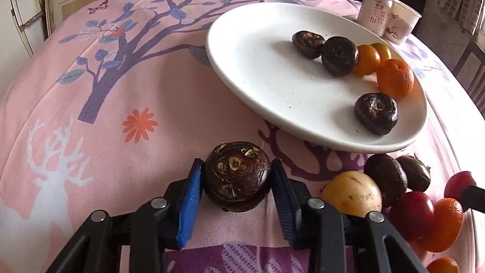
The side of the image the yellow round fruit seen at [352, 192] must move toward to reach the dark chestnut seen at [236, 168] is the left.
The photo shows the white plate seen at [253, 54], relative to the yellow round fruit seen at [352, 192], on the left.
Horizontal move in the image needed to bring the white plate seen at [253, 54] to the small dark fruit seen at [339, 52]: right.
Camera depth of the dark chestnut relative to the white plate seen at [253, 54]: closer.
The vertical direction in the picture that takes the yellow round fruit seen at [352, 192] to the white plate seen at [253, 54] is up.
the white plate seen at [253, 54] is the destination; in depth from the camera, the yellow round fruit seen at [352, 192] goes farther
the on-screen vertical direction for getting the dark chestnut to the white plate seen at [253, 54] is up
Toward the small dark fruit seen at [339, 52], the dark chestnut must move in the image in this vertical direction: up.
